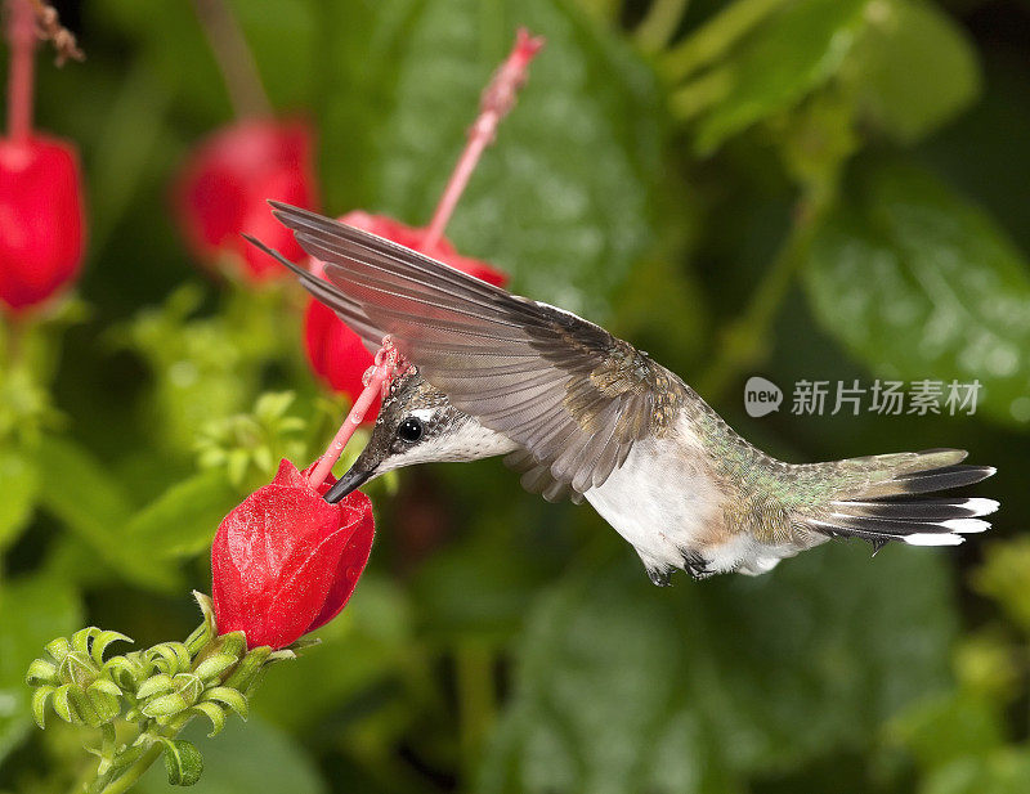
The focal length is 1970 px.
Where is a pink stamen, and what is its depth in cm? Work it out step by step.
Pixel: (483, 129)
Endpoints: (424, 250), (529, 36)
Size in pixels = √((529 - 424)² + (250 - 36)²) = 238 px
Real size ≈ 3.2 cm
Distance = focal length · real size / size in pixels = 1970 · 3.2 / 238 = 26.5 cm
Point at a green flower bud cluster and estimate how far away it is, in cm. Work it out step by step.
Pixel: (149, 691)
Endpoints: (34, 701), (294, 655)
Size in pixels = √((294 - 34)² + (701 - 655)²) = 264 px
Real size ≈ 3.3 cm
Distance = focal length · real size / size in pixels = 1970 · 3.3 / 264 = 24.6 cm
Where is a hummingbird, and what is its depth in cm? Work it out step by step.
Pixel: (604, 422)
Endpoints: (254, 242), (959, 541)
Size in pixels = √((959 - 254)² + (541 - 242)²) = 766 px
Real size ≈ 8.3 cm
Distance = focal length · real size / size in pixels = 1970 · 8.3 / 766 = 21.3 cm
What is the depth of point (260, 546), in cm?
24.2
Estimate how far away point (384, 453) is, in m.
0.210
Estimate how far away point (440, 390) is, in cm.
20.5
